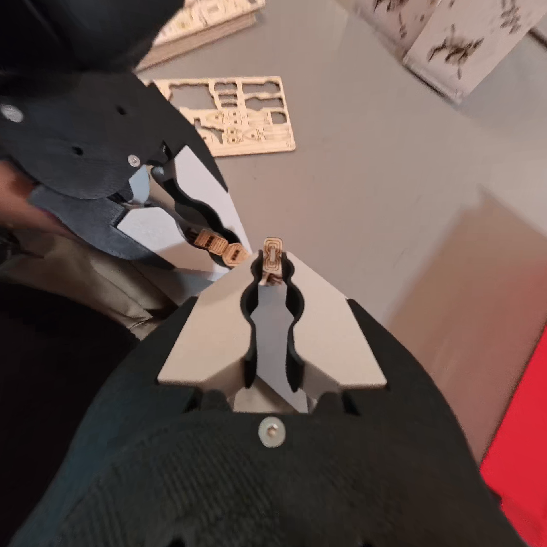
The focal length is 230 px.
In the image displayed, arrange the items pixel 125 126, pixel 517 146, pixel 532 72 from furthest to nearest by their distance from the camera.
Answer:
pixel 532 72, pixel 517 146, pixel 125 126

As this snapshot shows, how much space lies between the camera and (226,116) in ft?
0.783

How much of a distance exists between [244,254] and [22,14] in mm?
141

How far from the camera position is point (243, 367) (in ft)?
0.230

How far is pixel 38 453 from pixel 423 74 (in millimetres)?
488

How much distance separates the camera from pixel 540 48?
32.2cm

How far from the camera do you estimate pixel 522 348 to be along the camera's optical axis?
0.234 meters

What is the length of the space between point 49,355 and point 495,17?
503 mm

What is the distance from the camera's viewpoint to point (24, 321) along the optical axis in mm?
190

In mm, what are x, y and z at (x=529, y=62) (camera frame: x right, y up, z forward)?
(350, 288, 314)

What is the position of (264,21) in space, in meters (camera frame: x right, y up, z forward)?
(-0.011, 0.296, 0.270)

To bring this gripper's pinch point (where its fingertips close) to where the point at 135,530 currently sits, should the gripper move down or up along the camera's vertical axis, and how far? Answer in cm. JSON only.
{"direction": "down", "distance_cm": 5.7}

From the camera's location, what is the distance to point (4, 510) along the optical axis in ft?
0.373

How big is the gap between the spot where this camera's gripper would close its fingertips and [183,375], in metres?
0.101

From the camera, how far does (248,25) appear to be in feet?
0.863

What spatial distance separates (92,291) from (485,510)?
1.093 feet

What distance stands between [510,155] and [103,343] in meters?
0.496

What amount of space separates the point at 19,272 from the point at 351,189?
38.6cm

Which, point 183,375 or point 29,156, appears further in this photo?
point 29,156

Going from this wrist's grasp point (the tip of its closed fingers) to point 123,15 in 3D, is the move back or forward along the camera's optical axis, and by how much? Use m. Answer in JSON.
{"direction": "back", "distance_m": 0.105}

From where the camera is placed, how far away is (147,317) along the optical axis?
0.902 ft

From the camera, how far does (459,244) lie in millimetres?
249

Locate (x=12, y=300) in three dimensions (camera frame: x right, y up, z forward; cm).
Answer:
(-23.7, -2.5, 20.8)

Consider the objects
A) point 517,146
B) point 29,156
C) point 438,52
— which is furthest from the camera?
point 517,146

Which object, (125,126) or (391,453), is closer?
(391,453)

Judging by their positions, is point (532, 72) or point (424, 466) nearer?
point (424, 466)

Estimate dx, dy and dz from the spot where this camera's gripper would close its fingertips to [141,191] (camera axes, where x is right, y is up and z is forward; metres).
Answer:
(-0.088, 0.040, 0.000)
